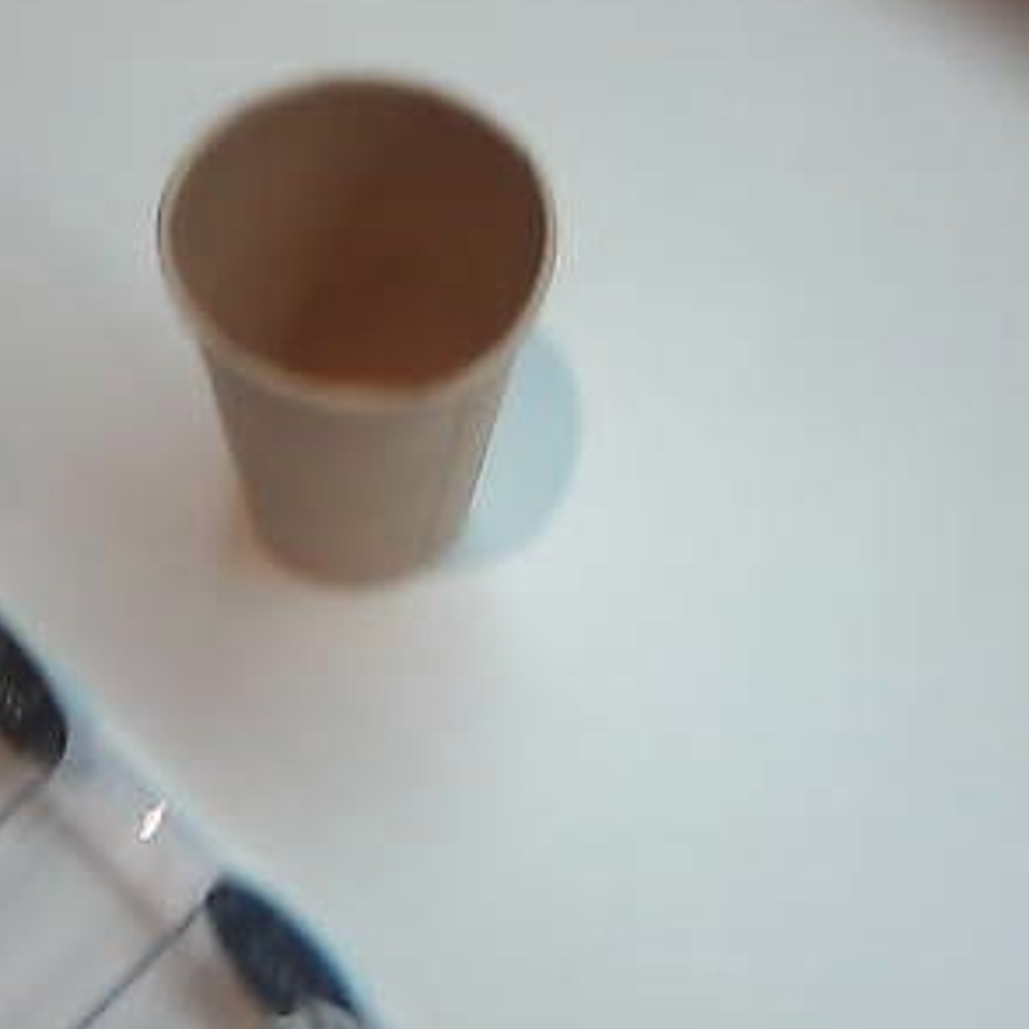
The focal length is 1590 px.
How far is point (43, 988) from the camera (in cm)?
30.3
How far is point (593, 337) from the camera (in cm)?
39.8
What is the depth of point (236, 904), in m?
0.29
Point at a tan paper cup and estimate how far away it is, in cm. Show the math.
Location: (358, 239)
Edge pixels: (304, 87), (459, 526)
Size in the image = √((459 − 304)² + (526 − 87)²) = 466 px
Real size ≈ 9.9 cm
Distance = focal length × real size ÷ size in the image = 1590 × 9.9 ÷ 466 = 33.8 cm
